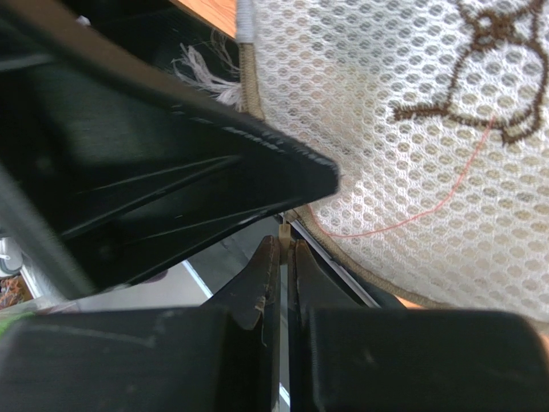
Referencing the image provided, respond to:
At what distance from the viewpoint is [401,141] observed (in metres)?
0.112

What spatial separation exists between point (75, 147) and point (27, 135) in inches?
0.41

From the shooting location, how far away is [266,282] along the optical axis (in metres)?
0.097

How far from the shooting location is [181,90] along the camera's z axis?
90mm

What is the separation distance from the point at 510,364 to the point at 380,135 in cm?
9.2

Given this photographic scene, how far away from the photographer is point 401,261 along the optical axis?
0.396 feet

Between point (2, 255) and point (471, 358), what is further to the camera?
point (2, 255)

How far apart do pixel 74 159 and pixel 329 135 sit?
0.248ft

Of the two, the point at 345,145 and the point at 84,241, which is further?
the point at 345,145

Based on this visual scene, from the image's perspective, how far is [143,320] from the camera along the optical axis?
34mm

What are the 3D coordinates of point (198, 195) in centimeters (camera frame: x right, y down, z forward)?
(-2.2, -0.3, 10.9)

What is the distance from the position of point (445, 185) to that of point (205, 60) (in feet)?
0.373

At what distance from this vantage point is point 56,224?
0.295 ft

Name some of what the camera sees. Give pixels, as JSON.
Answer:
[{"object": "round white mesh pouch", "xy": [485, 172]}]

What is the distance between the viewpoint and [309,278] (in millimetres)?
100

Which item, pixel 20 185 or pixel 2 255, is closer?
pixel 20 185

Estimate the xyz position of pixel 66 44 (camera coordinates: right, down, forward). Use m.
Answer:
(-0.041, -0.032, 0.074)

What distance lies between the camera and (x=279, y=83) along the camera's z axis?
0.129 m
